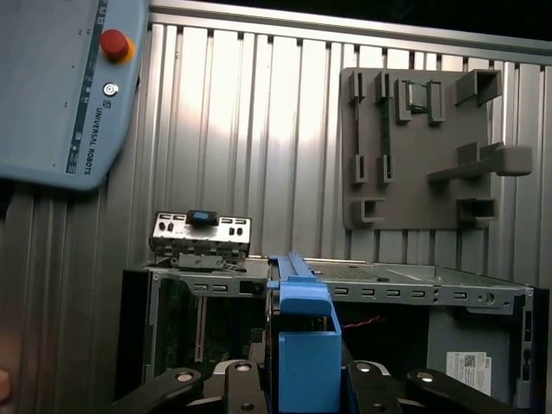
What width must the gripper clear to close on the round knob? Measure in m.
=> 0.029
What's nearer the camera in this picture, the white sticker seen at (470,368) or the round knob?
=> white sticker
